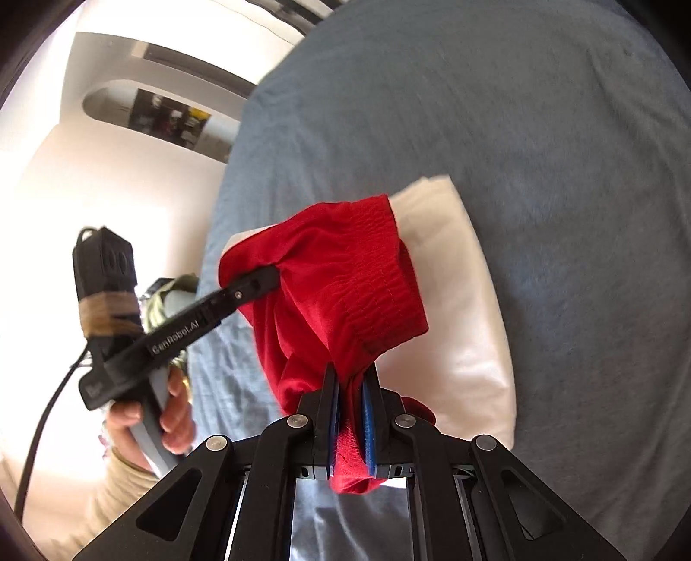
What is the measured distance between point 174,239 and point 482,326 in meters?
2.343

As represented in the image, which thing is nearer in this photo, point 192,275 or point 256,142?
point 256,142

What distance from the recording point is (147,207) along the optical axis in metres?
1.655

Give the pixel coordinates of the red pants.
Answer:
(346,276)

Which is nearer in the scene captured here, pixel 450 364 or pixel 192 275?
pixel 450 364

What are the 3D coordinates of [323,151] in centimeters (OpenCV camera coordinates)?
(-3.7, -21.4, 35.0)

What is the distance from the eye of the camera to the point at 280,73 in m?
0.743

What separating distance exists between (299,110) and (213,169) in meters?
2.237

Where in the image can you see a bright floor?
(130, 194)

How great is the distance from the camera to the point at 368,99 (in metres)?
0.302

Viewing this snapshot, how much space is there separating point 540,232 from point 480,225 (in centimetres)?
4.7

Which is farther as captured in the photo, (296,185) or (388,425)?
(296,185)

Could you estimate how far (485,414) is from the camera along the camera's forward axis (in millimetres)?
133

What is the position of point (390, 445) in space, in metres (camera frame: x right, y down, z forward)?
(0.013, 0.045, 0.070)

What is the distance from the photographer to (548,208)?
13.9 centimetres

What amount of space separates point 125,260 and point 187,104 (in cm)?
349.8

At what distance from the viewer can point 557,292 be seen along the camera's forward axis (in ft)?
0.425

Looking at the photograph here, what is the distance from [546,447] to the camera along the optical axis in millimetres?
109

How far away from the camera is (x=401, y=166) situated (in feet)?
0.785
